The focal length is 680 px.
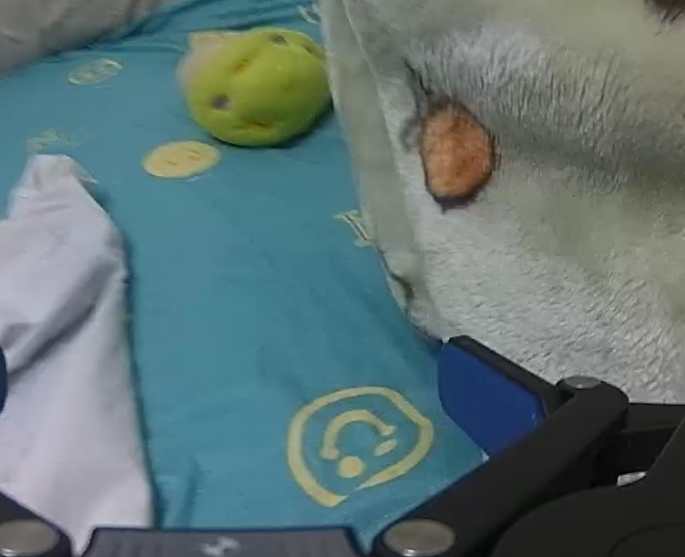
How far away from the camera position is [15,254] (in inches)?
18.19

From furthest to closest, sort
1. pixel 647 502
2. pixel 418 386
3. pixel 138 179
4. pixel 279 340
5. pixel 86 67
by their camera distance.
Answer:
pixel 86 67 > pixel 138 179 > pixel 279 340 > pixel 418 386 > pixel 647 502

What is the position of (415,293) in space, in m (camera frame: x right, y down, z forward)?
(0.038, 0.008, 0.349)

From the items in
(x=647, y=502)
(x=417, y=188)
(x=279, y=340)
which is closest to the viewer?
(x=647, y=502)

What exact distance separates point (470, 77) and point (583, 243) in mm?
66

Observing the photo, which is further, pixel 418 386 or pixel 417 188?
pixel 418 386

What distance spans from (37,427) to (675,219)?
326 millimetres

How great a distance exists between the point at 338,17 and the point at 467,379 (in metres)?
0.298

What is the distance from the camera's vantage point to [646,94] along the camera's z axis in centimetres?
15.9

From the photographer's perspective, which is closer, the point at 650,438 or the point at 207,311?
the point at 650,438

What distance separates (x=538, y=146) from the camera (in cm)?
21.1

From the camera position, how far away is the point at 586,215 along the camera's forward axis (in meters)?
0.202

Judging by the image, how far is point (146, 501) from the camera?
0.300 meters

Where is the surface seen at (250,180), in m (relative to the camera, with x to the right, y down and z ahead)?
(-0.078, -0.085, 0.575)

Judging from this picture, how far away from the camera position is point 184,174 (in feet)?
1.943

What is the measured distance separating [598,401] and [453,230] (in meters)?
0.178

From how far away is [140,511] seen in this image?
0.962 feet

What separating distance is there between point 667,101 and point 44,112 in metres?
0.816

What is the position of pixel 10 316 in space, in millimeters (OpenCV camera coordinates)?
(-217, 30, 410)

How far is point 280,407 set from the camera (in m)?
0.355

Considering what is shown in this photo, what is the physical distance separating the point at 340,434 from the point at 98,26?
0.859m

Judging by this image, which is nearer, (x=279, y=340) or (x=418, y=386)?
(x=418, y=386)

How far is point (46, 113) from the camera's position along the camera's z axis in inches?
31.03
